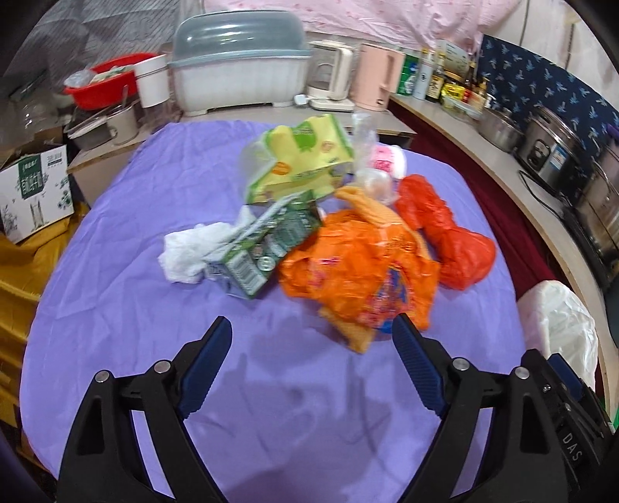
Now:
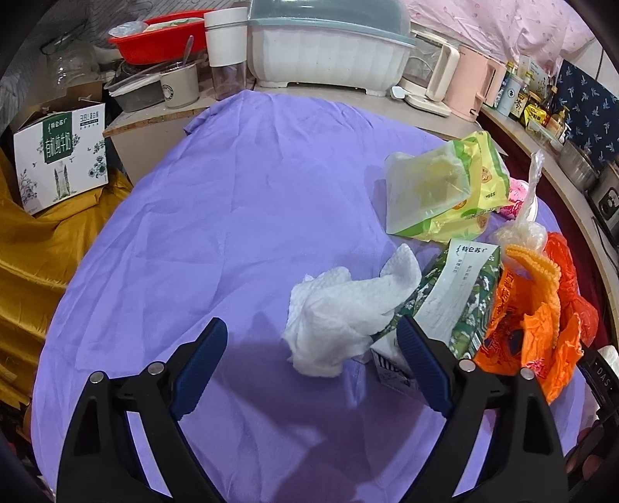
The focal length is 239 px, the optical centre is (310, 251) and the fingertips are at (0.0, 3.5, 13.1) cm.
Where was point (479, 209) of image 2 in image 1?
[316, 170]
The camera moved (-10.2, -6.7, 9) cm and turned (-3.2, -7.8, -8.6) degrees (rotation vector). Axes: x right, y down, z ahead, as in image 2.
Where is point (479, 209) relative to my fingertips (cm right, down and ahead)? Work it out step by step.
Same point in image 1: (316, 170)
Lens distortion: too large to triangulate
Estimated depth ~ 17.0 cm
Right of the camera ~ 15.0 cm
Down from the camera ~ -3.7 cm
From the fingertips = (right, down, depth) - fingertips = (15.0, -3.7, 17.0) - (0.0, 3.5, 13.1) = (15.0, -7.2, 3.9) cm
Is that point where the fingertips would close? no
